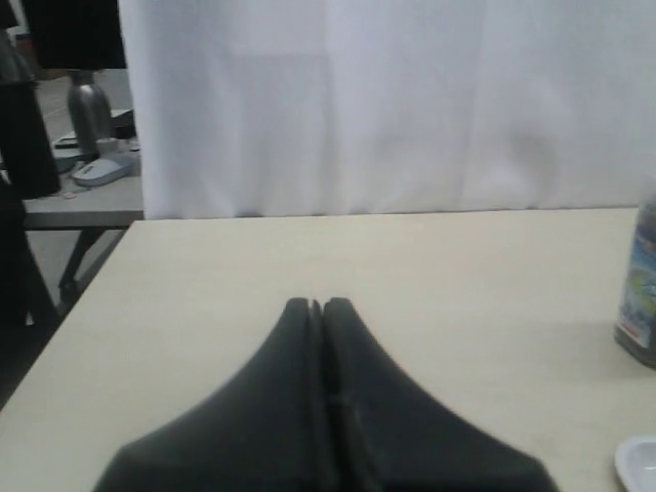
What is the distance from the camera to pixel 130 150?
106.3 centimetres

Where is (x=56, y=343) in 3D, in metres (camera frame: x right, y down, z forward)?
(-0.249, 0.112, 0.471)

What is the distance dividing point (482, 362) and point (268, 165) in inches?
15.01

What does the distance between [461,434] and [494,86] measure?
2.096ft

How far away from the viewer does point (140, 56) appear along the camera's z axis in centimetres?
61.5

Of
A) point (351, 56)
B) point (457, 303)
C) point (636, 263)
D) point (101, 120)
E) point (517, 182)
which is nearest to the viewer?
point (636, 263)

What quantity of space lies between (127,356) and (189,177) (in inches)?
11.73

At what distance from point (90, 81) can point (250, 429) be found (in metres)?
1.099

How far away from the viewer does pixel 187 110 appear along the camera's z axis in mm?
645

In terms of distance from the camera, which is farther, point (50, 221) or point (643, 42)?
point (50, 221)

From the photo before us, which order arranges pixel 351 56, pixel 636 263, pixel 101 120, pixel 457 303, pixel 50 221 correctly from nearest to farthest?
pixel 636 263, pixel 457 303, pixel 351 56, pixel 50 221, pixel 101 120

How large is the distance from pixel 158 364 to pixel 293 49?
39.0 centimetres

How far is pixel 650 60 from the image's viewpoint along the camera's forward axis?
632 millimetres

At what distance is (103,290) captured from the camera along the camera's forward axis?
1.817 feet

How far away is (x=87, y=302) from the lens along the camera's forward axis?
533 millimetres

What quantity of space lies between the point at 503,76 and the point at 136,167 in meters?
0.697

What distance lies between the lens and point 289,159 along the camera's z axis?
678mm

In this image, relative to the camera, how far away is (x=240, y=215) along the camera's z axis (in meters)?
0.717

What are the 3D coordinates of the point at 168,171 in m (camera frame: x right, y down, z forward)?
(-0.213, -0.070, 0.683)

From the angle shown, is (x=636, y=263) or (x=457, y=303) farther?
(x=457, y=303)

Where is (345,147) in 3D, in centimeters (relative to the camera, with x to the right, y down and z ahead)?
(2.6, -10.1, 67.1)

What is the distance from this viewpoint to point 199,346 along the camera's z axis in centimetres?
46.1

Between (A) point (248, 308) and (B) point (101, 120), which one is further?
(B) point (101, 120)
